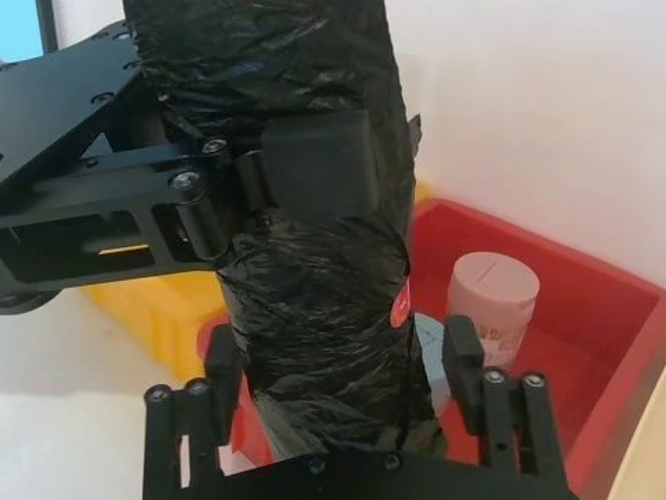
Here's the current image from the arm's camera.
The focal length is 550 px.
Q1. Please estimate how far the bag at <281, 97> lies from the spot at pixel <532, 111>. Use inches.
A1. 12.6 inches

Q2. What depth would a depth sensor at the camera report for the bag at <281, 97>? Use inches.
A2. 3.5 inches

Q3. How far back from the lens is the spot at pixel <69, 85>? Use inches.
A3. 4.5 inches

Q4. whether the spot at pixel <130, 69> is farther from the viewer than the spot at pixel <180, 302>
Reply YES or NO.
A4. NO

Q5. Which one is closer to the lens, the spot at pixel <187, 210> or the spot at pixel <532, 111>, in this image?
A5. the spot at pixel <187, 210>

